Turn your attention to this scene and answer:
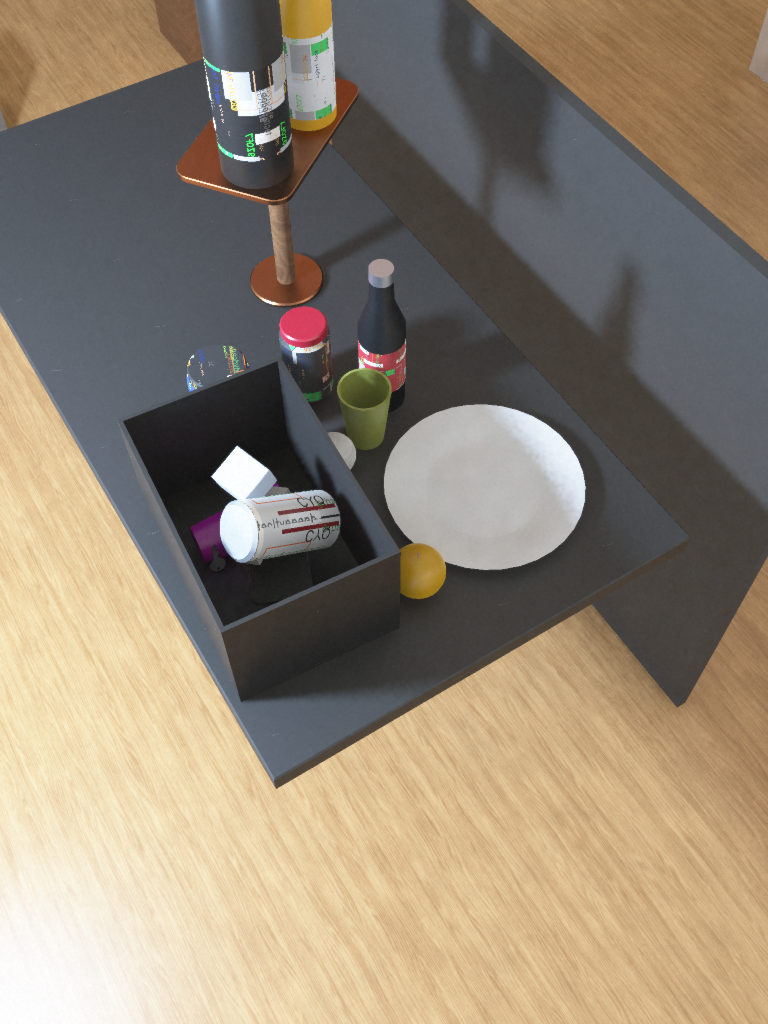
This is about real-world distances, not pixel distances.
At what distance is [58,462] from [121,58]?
140.3cm

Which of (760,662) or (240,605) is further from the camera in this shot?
(760,662)

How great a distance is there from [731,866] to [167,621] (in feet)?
3.600

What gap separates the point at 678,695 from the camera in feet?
6.372

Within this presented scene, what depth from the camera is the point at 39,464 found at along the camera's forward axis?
2.277 m

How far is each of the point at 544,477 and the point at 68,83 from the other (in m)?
2.253

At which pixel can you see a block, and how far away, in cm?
(244, 476), 119.5 cm

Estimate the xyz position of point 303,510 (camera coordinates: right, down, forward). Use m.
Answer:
(-0.086, -0.002, 1.164)

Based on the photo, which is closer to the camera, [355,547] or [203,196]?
[355,547]

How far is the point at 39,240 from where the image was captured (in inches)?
63.58

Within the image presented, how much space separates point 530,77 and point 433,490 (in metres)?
0.598

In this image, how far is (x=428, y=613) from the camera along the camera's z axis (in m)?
1.268

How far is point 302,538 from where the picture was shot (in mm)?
1163

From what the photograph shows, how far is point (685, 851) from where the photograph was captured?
5.996 ft

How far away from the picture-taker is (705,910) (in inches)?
69.88

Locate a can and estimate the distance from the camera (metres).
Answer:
[279,525], 1.138 metres

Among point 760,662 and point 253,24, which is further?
point 760,662

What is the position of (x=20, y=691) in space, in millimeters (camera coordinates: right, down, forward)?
(-669, 330, 1994)

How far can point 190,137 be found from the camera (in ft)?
5.721
